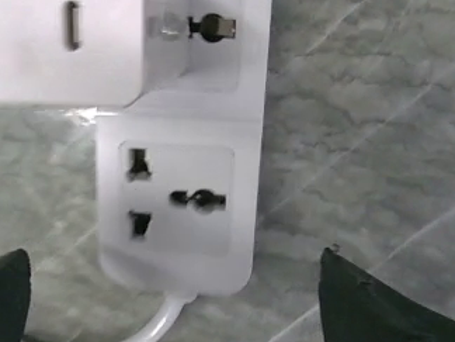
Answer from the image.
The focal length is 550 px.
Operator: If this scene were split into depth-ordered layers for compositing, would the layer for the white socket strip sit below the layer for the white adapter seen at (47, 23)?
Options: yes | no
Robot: yes
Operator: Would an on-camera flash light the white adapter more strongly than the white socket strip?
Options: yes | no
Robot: yes
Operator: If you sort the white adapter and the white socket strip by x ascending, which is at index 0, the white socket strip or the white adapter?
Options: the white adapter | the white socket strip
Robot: the white adapter
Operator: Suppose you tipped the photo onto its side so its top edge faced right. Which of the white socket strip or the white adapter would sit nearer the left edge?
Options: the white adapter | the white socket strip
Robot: the white socket strip
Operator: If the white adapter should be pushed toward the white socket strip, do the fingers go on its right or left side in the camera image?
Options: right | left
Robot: left
